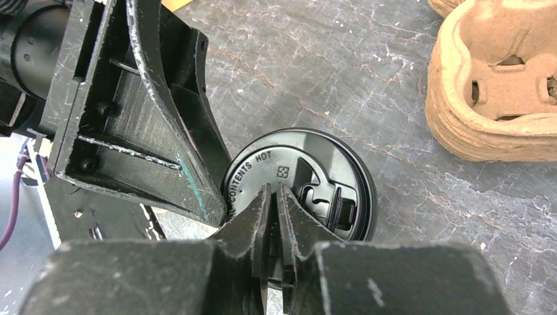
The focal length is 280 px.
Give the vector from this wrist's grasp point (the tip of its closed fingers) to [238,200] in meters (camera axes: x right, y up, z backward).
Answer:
(-0.020, -0.006, -0.008)

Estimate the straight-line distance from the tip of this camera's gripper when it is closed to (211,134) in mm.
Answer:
69

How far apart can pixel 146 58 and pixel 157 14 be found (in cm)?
2.5

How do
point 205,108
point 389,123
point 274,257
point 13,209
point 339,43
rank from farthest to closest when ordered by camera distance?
point 13,209
point 339,43
point 389,123
point 205,108
point 274,257

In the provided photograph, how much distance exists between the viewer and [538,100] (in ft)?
0.629

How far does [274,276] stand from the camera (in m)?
0.139

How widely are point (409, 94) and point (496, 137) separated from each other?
0.367 feet

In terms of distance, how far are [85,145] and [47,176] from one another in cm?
33.0

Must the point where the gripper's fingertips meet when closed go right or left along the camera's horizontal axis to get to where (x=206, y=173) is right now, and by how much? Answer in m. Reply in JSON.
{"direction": "left", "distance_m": 0.035}

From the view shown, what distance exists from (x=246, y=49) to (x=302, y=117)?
0.390ft

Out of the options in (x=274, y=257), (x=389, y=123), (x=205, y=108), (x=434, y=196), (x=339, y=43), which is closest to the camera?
(x=274, y=257)

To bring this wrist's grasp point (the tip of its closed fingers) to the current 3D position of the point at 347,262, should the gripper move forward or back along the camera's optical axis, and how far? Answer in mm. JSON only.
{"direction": "back", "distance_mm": 116}

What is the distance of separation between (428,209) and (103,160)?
0.235 meters

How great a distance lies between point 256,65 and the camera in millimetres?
327

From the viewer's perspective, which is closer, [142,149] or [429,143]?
[142,149]

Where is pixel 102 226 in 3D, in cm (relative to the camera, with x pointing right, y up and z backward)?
(-20.3, -7.9, -32.8)

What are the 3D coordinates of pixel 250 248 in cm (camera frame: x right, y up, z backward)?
(-0.7, -2.3, -7.3)

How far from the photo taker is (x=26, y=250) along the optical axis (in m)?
0.357

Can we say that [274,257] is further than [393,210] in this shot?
No

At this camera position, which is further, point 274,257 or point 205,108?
point 205,108

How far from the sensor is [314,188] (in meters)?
0.147

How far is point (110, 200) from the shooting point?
0.336 meters

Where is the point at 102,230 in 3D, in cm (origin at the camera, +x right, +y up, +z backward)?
(-20.2, -8.4, -32.6)

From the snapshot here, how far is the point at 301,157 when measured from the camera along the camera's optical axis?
154mm

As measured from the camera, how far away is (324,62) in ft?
0.986

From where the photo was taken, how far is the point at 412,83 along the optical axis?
0.868ft

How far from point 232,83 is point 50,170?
0.736ft
